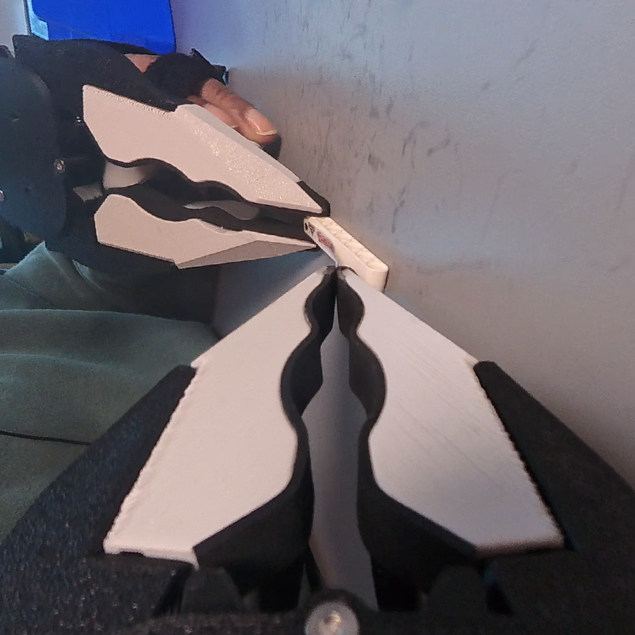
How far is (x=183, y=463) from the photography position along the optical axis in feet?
0.249

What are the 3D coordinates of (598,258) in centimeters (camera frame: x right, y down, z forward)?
(5.1, -1.1, 8.5)

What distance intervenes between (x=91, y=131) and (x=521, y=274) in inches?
6.85

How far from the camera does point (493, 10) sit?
102 millimetres

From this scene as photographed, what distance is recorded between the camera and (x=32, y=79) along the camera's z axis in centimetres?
18.8

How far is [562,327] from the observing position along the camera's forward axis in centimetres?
9.4

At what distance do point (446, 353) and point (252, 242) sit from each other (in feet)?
0.360

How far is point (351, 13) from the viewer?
0.506 feet

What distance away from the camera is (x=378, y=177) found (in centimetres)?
15.1

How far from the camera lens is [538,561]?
6.1cm

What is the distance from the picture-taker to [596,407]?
8.8 cm

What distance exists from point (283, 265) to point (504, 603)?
19.2cm

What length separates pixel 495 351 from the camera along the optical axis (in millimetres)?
111

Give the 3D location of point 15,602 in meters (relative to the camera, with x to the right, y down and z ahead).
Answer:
(-0.036, 0.034, 0.059)

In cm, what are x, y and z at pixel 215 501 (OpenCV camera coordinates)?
(-1.5, 2.7, 7.0)
